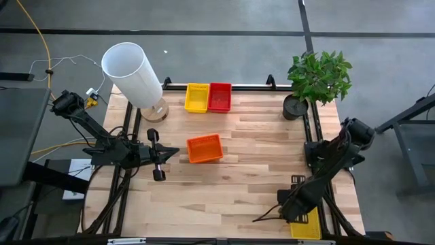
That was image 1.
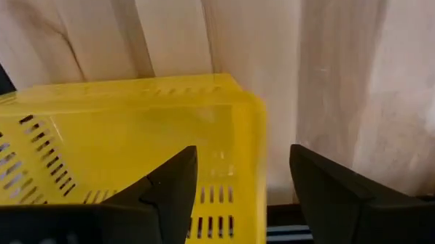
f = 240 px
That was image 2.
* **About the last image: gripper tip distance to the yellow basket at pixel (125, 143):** 0.11 m
